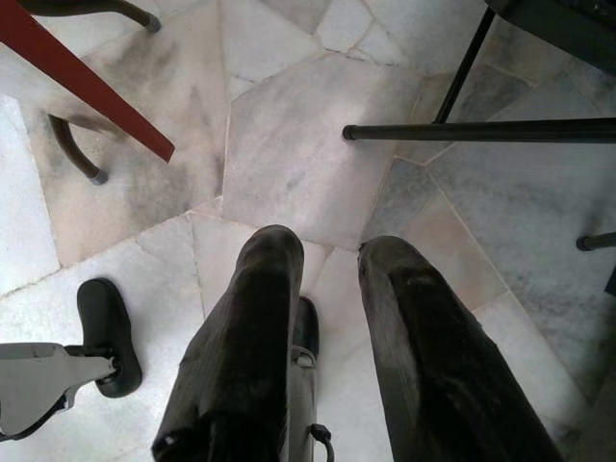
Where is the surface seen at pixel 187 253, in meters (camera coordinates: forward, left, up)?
(0.643, 0.202, -0.042)

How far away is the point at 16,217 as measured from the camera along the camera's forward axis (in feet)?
2.09

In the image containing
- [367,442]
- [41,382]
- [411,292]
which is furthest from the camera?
[367,442]

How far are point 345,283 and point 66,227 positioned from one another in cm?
47.1

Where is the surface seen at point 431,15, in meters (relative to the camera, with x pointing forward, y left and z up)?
(0.637, -0.205, 0.353)

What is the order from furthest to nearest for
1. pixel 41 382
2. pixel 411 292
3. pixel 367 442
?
pixel 367 442, pixel 41 382, pixel 411 292

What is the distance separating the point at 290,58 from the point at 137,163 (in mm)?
308

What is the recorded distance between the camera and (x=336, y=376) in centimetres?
63.7

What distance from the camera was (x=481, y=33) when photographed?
1.719ft

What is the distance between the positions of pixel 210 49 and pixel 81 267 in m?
0.42

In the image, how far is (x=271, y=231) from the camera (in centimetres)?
10.9

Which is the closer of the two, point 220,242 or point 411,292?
point 411,292

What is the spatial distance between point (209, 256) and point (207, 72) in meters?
0.31

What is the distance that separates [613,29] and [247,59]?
51.5 cm

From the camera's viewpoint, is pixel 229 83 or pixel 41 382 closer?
pixel 41 382

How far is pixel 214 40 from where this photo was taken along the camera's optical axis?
654 mm

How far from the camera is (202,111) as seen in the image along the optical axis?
65.0 centimetres

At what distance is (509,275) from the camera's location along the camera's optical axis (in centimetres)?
64.3

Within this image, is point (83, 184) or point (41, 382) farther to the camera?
point (83, 184)

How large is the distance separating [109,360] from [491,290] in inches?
24.04

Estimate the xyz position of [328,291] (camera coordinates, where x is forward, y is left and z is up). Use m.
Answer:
(0.643, -0.034, -0.105)

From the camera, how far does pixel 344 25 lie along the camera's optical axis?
0.64m

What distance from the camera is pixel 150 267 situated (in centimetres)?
64.2
